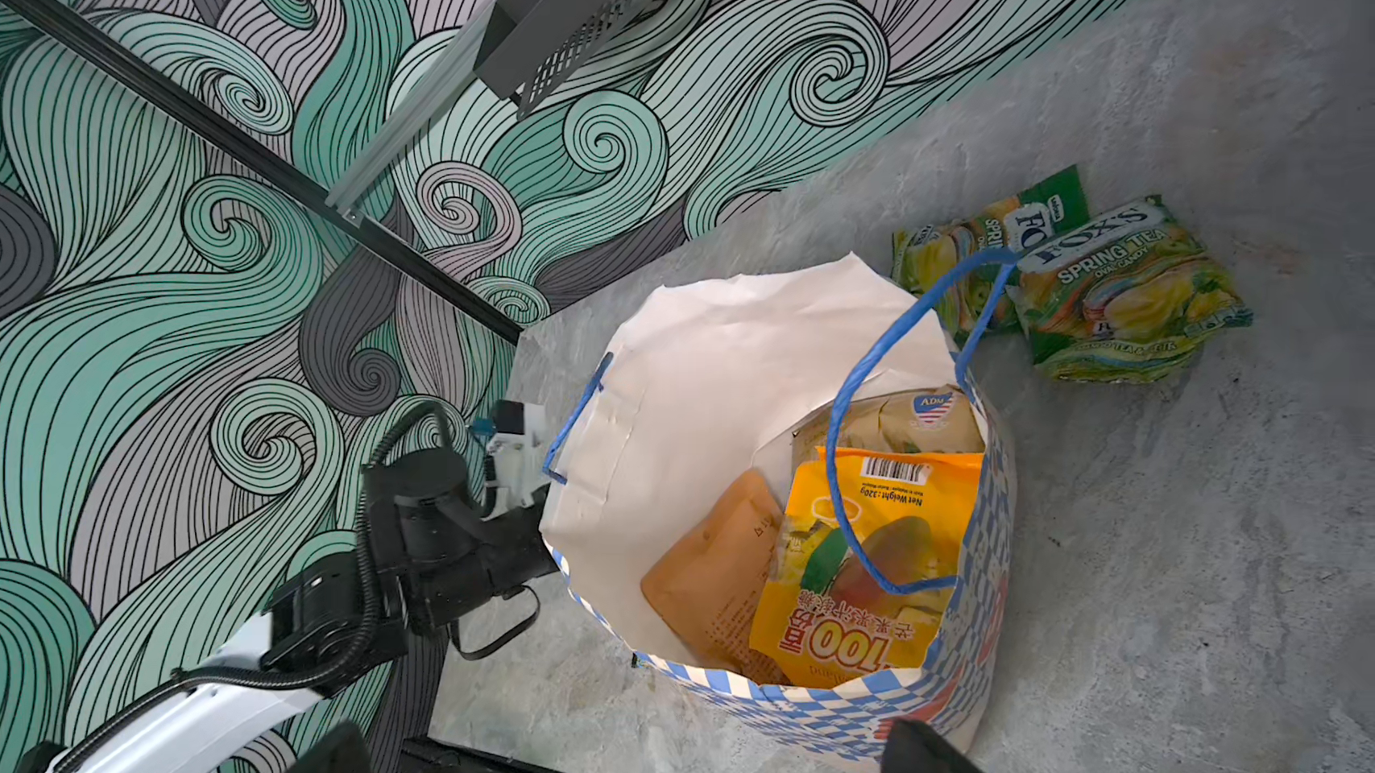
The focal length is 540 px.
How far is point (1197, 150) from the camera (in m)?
0.444
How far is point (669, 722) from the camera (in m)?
0.570
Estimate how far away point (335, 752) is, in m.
0.084
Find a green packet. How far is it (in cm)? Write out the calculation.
Position in the image: (1120, 292)
Opposite edges: (1087, 224), (1161, 376)
Span in pixels = √((1161 − 1087)² + (376 − 224)²) = 169 px
Real span ≈ 12.8 cm
Depth = focal length × real span ÷ span in pixels = 540 × 12.8 ÷ 169 = 40.9 cm
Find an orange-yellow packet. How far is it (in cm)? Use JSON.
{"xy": [835, 631], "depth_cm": 35.1}
